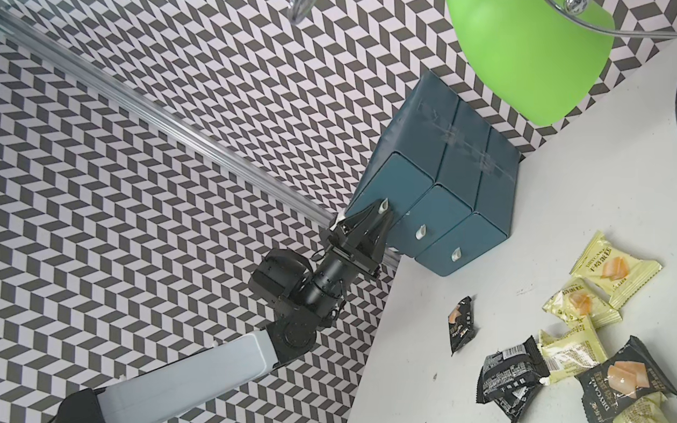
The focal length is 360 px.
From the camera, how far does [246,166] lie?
99.6 centimetres

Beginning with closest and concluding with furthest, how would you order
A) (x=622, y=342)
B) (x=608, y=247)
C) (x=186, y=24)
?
(x=622, y=342) < (x=608, y=247) < (x=186, y=24)

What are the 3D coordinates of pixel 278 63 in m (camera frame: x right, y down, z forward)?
(-0.099, -0.251, 0.743)

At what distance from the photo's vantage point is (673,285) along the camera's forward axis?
24.7cm

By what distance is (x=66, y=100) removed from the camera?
0.94 metres

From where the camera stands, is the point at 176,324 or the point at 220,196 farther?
the point at 220,196

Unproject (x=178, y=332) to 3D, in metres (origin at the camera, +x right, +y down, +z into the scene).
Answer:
(-0.324, 0.243, 0.827)

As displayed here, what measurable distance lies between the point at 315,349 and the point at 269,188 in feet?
1.32

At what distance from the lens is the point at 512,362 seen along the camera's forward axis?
1.127 feet

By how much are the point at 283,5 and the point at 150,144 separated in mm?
501

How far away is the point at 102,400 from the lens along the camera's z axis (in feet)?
1.49

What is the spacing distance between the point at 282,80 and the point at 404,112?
0.967 ft

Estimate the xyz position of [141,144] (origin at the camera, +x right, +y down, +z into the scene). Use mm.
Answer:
(-433, -135, 972)

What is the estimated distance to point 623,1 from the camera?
0.43 metres

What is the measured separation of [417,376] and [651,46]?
21.80 inches

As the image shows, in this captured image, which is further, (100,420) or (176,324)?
(176,324)

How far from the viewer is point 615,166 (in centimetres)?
37.9

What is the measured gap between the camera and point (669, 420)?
7.98 inches

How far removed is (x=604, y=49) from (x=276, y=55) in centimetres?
59.9

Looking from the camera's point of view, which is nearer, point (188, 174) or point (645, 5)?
point (645, 5)

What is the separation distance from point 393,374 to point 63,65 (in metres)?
0.92

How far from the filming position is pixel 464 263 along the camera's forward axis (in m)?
0.59

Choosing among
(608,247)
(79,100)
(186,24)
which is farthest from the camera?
(79,100)
